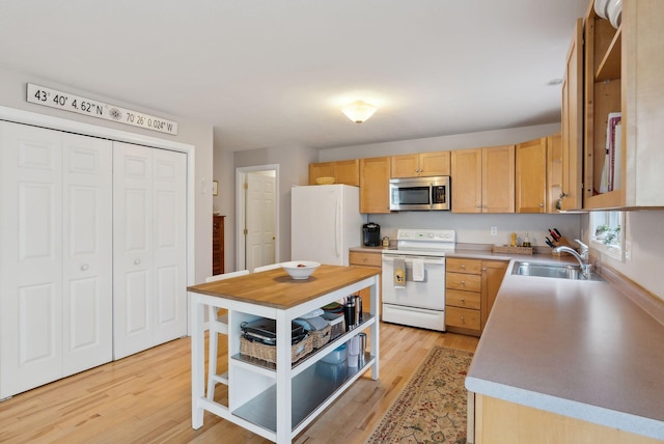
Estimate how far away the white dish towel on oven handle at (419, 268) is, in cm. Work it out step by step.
Edge pixels: (418, 258), (418, 281)
Physical span ≈ 26.3 cm
Apparent span = 281 − 258 = 23 px
Focal length ≈ 350 px
Depth = focal length × physical span / apparent span = 350 × 26.3 / 23 = 400.2 cm
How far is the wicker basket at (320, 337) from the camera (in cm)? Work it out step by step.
Edge pixels: (310, 336), (330, 326)
Physical span ≈ 13.9 cm
Apparent span = √((330 − 310)² + (336 − 326)²) = 22 px
Depth = focal length × physical span / apparent span = 350 × 13.9 / 22 = 221.1 cm
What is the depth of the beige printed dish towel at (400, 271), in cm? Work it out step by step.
Edge pixels: (399, 257), (400, 288)
Physical span ≈ 35.1 cm
Apparent span = √((400 − 399)² + (288 − 257)²) = 31 px
Depth = focal length × physical span / apparent span = 350 × 35.1 / 31 = 396.3 cm
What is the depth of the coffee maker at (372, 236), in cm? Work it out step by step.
Edge pixels: (371, 222), (371, 247)
Physical span ≈ 33.9 cm
Apparent span = 247 − 222 = 25 px
Depth = focal length × physical span / apparent span = 350 × 33.9 / 25 = 474.6 cm
